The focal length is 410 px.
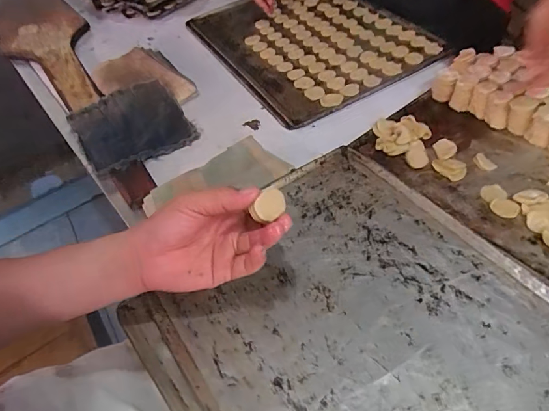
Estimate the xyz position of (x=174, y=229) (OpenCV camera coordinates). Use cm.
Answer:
(-8.8, 2.1, 35.8)

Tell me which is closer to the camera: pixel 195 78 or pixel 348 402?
pixel 348 402

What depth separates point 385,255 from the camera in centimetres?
45.5

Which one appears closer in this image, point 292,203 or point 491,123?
point 292,203

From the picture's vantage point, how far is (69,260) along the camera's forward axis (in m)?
0.377

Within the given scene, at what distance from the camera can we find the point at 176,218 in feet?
1.168

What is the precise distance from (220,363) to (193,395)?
36 mm

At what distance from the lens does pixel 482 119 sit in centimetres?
62.3

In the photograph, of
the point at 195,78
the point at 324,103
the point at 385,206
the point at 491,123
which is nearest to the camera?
the point at 385,206

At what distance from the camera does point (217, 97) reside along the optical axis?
741 mm

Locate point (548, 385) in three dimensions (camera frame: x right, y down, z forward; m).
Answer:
(0.232, 0.152, 0.352)

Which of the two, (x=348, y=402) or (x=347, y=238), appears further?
(x=347, y=238)

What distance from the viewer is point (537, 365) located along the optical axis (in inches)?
14.28

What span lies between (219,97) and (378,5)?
16.14 inches

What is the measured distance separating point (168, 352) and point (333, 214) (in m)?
0.242

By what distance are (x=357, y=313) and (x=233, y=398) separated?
5.71 inches

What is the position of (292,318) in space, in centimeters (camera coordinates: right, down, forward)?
(1.8, 11.5, 41.8)

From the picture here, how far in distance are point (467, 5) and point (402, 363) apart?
76.1cm

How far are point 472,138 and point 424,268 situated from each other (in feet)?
0.874

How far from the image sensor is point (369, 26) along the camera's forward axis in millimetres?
823

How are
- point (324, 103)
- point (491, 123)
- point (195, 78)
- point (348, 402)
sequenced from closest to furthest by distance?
point (348, 402) < point (491, 123) < point (324, 103) < point (195, 78)

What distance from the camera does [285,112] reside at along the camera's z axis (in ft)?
2.256

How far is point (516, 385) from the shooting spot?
355 millimetres
